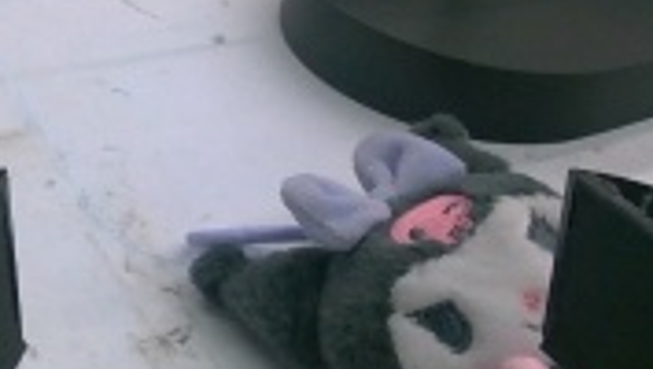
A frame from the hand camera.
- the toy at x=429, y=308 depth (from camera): 170 mm
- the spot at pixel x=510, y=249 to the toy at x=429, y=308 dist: 21 mm
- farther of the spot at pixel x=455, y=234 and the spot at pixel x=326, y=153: the spot at pixel x=326, y=153
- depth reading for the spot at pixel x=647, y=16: 420 mm
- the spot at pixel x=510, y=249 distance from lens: 173 mm
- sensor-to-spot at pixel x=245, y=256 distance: 210 mm
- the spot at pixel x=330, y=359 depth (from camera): 181 mm
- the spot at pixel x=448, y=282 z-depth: 171 mm
